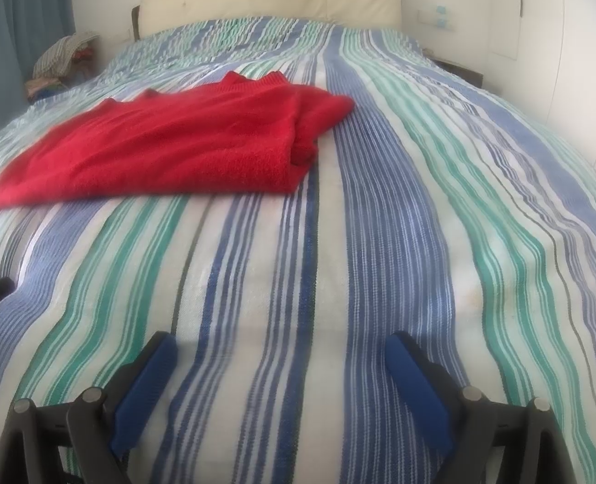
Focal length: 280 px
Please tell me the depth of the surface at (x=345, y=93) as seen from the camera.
approx. 0.286 m
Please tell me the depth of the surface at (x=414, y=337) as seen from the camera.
approx. 0.091 m
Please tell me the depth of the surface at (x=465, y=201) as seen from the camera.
approx. 0.141 m
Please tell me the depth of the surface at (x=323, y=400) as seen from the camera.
approx. 0.075 m
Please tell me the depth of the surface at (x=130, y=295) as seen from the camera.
approx. 0.100 m
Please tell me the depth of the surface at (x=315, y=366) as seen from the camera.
approx. 0.084 m
